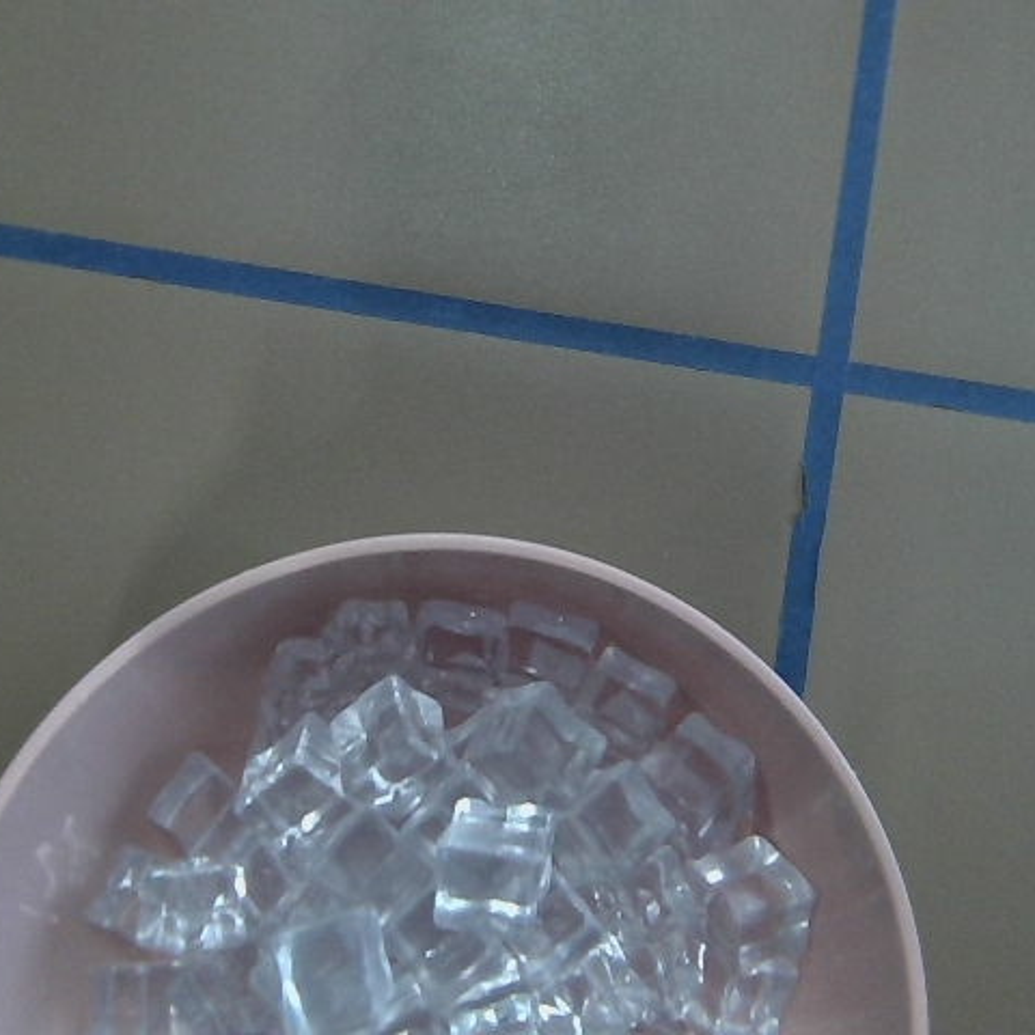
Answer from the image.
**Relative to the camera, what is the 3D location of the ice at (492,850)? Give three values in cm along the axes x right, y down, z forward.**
(0.1, 8.1, 24.0)

